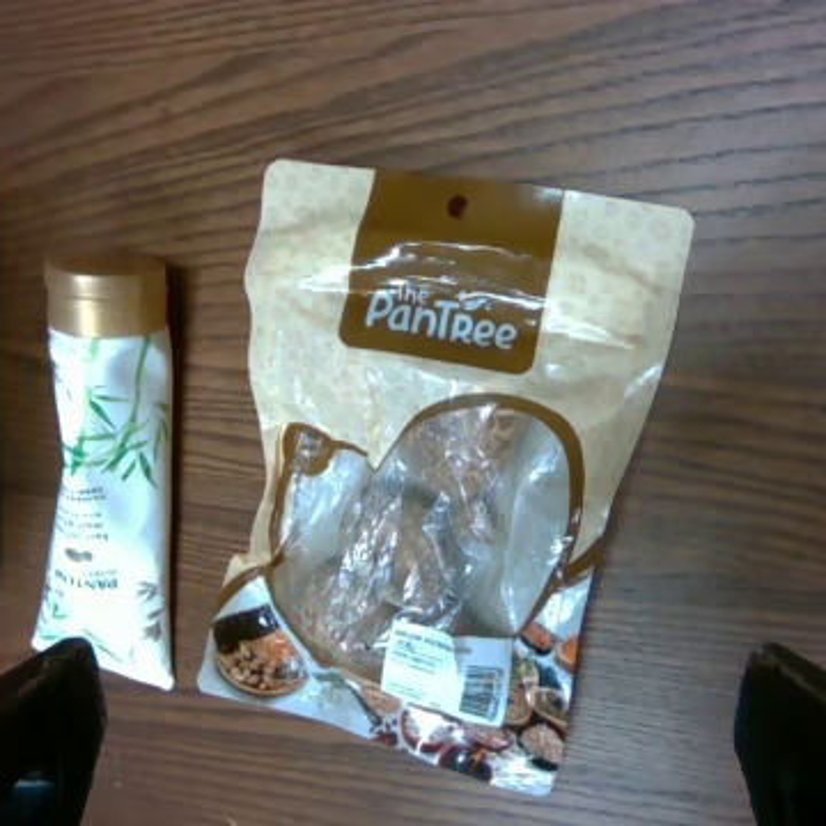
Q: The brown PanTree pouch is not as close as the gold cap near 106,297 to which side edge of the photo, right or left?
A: left
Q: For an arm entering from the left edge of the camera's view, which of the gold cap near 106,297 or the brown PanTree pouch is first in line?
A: the gold cap
